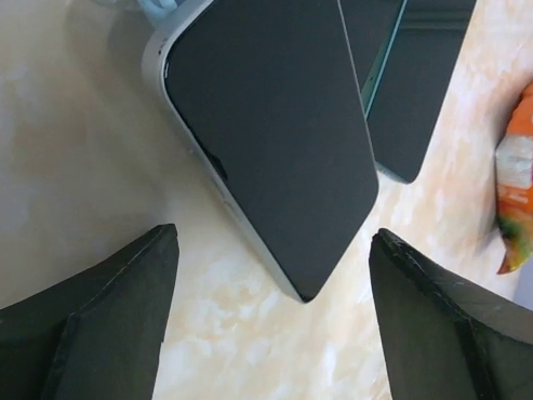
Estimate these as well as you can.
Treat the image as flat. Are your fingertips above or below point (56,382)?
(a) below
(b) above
b
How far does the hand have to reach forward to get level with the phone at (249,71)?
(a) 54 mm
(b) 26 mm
b
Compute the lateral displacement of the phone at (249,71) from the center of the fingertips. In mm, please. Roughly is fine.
5 mm to the left
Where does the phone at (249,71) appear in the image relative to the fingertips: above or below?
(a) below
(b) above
b
